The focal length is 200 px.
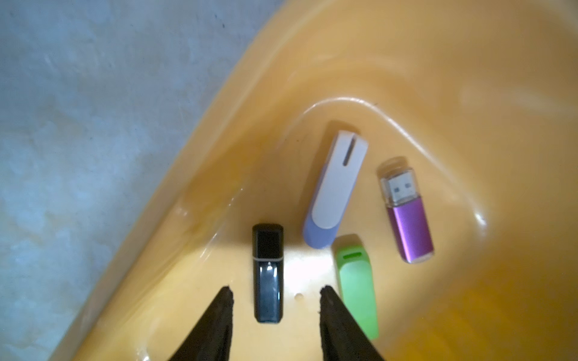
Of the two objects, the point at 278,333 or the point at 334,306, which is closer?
the point at 334,306

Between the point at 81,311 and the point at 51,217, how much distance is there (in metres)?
0.062

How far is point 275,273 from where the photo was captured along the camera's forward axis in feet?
0.364

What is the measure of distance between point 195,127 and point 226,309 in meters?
0.084

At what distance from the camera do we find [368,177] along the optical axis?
10.9 centimetres

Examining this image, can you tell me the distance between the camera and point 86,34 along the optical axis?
0.334ft

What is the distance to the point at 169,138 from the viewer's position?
4.35 inches

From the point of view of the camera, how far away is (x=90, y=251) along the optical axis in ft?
0.408

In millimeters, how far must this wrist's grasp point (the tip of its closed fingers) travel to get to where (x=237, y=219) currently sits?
44

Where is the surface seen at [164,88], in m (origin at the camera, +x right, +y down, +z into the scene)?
(-0.061, -0.045, 0.106)

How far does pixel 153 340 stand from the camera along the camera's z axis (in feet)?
0.437

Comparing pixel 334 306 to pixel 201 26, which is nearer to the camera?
pixel 334 306

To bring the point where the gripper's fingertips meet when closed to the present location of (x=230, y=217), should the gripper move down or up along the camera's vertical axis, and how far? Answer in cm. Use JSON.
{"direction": "up", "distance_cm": 3.1}

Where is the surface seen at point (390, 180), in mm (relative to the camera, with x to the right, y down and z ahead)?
(57, 0, 104)

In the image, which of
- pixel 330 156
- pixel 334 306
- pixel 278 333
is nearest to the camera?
pixel 334 306

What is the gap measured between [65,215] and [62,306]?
62mm

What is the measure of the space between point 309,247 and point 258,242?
0.031m

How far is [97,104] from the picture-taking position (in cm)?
10.8

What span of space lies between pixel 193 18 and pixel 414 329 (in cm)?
20.2

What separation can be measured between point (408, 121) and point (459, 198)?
5.1cm

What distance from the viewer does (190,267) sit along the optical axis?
4.84 inches

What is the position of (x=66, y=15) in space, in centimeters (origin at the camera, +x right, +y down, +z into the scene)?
(-10.7, -7.7, 10.0)

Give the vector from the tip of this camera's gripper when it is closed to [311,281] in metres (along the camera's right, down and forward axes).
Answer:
(0.018, 0.006, 0.027)

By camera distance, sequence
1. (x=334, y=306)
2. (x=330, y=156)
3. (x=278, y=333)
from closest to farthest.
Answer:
1. (x=334, y=306)
2. (x=330, y=156)
3. (x=278, y=333)

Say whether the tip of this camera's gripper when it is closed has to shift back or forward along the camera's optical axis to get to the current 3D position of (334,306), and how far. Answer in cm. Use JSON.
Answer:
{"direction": "back", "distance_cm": 1.7}

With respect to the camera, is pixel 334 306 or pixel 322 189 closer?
pixel 334 306

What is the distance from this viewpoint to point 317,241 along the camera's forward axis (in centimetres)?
10.8
